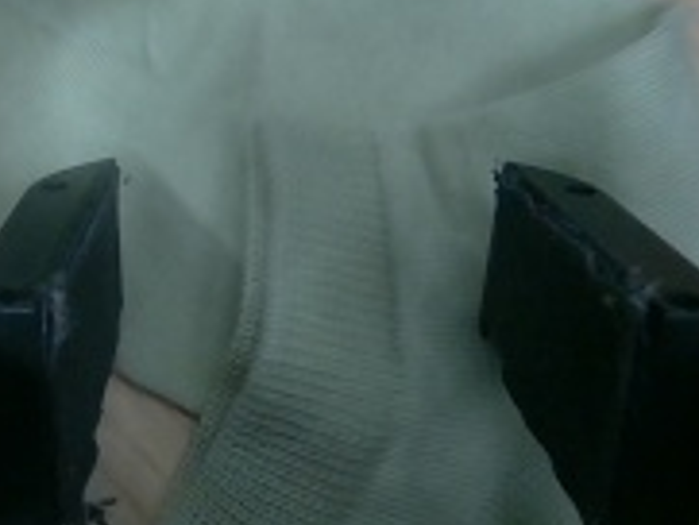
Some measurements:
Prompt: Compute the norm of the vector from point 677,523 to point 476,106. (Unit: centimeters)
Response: 4.7

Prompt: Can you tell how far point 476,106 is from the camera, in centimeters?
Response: 9.9

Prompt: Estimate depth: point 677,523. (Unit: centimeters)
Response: 7.8

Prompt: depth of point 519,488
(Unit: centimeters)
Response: 9.3

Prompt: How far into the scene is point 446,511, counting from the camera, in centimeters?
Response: 9.2

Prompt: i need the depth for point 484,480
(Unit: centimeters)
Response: 9.3

